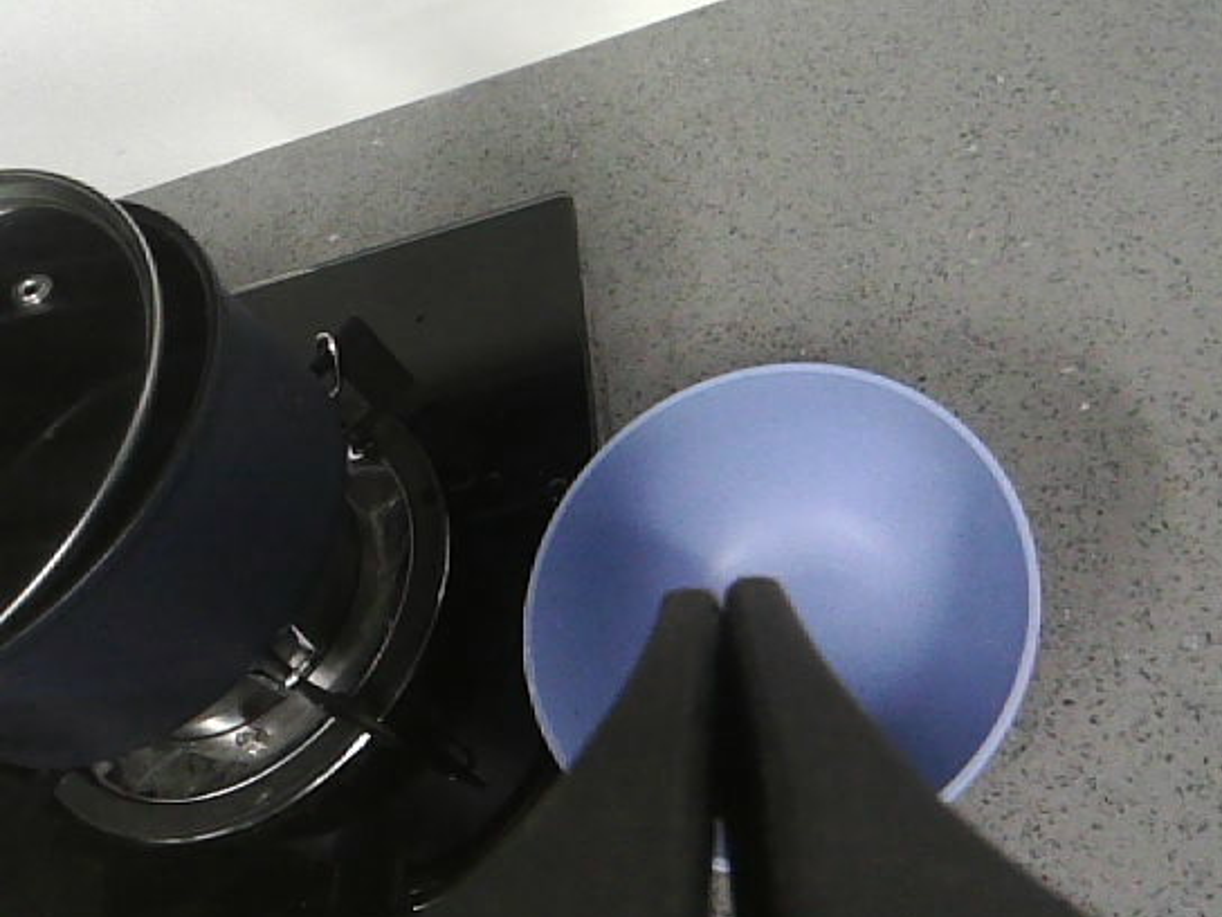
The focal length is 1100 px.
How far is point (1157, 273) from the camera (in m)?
0.419
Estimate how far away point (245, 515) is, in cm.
32.7
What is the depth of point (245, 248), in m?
0.560
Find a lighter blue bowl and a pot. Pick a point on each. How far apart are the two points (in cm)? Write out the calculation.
Lighter blue bowl: at (821, 479), depth: about 38.2 cm
Pot: at (171, 448), depth: about 30.0 cm
Offset in the image plane: about 18.4 cm
Depth offset = 38.2 - 30.0 = 8.2 cm
Straight-line distance = sqrt(offset in the image plane^2 + depth offset^2) = sqrt(18.4^2 + 8.2^2) = 20.1 cm
